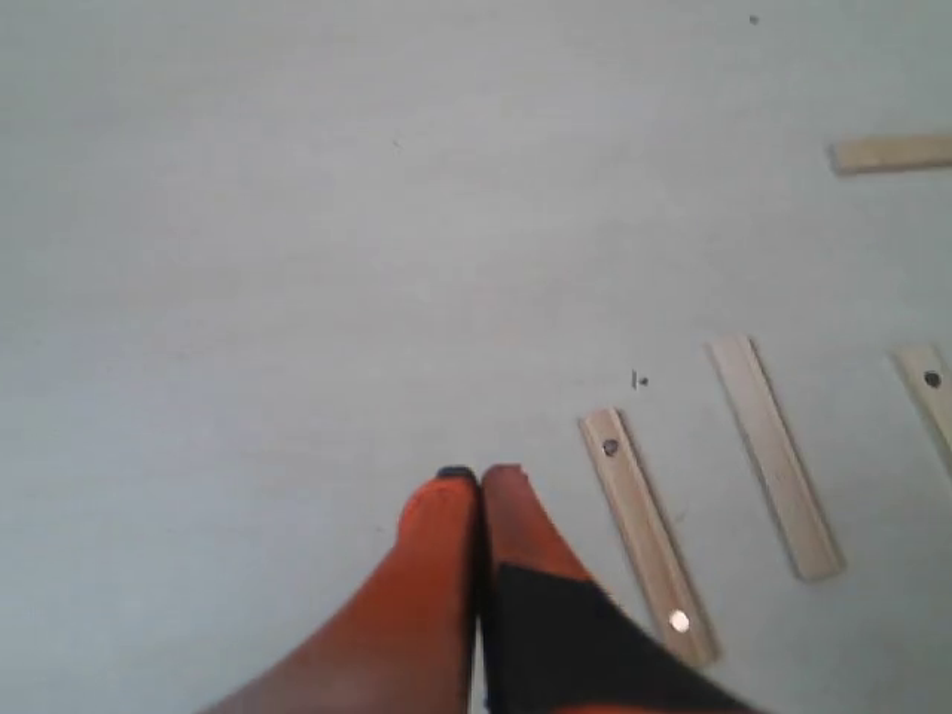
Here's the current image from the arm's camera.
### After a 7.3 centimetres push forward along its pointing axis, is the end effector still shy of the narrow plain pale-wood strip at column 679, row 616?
yes

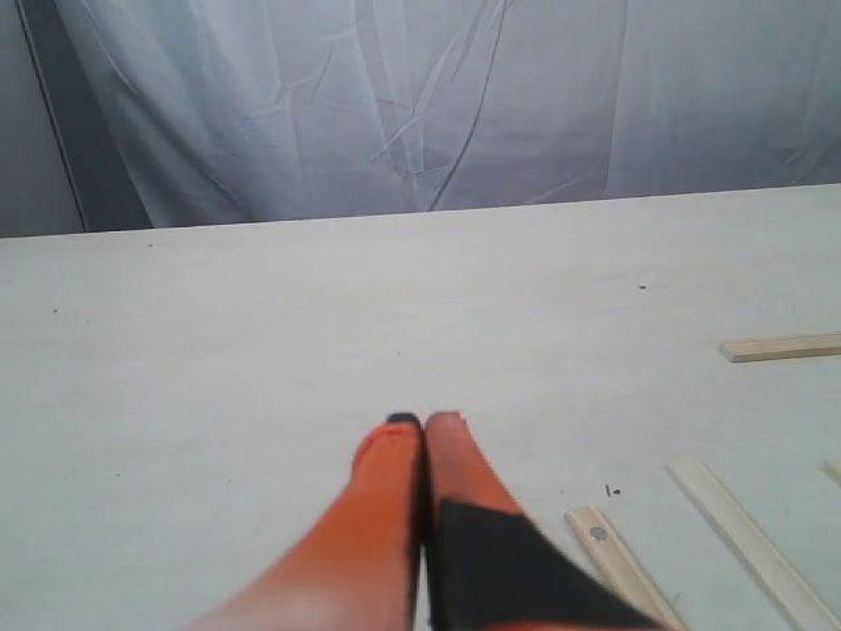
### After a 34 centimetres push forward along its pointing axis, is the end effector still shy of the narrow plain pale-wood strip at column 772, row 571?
no

